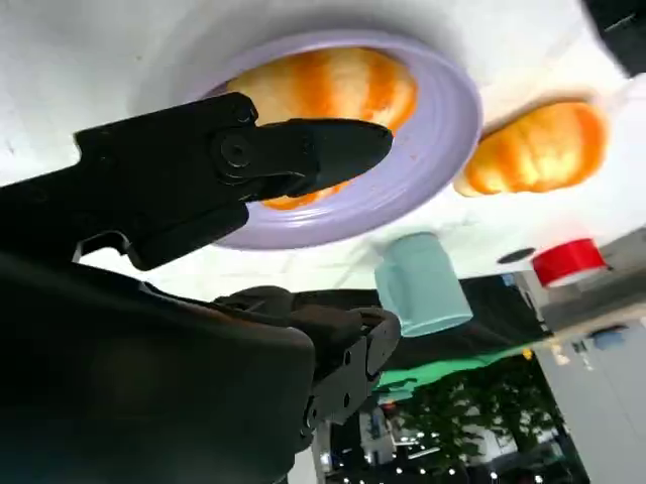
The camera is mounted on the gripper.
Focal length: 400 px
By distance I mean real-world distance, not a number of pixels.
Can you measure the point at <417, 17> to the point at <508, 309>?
925mm
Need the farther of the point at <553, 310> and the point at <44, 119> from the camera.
the point at <553, 310>
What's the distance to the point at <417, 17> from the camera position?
184mm
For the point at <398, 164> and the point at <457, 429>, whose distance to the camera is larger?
the point at <457, 429>
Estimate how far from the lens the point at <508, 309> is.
969mm
